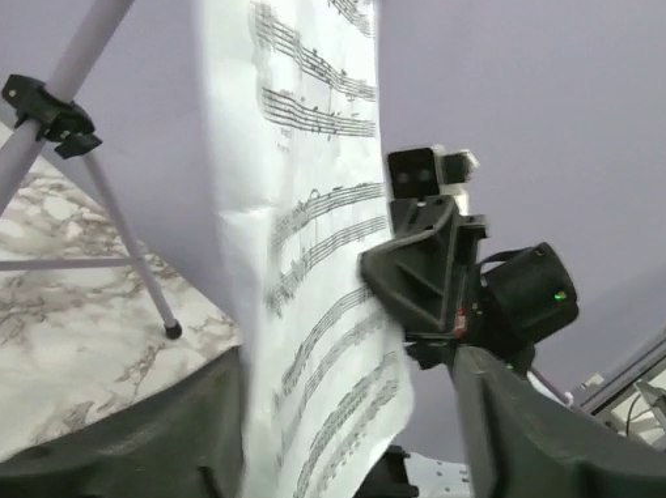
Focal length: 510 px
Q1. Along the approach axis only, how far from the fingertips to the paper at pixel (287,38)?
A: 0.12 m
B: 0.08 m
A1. B

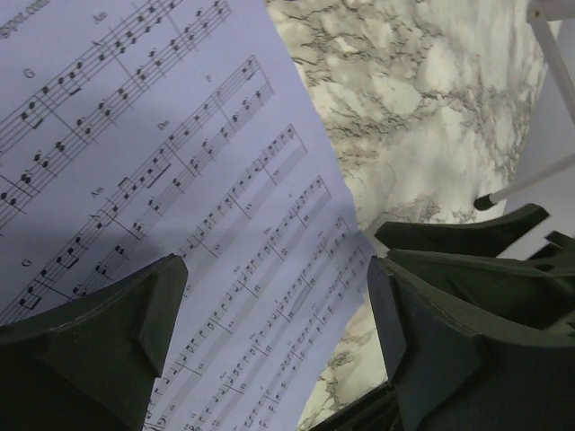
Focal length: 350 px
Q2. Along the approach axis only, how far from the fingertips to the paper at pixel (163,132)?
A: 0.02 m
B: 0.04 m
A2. B

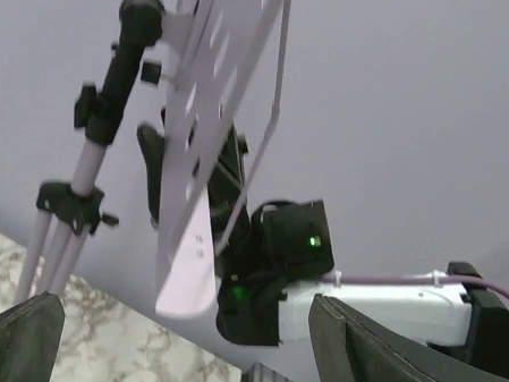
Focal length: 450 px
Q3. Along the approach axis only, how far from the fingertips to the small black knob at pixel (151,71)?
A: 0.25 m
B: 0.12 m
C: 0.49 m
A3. A

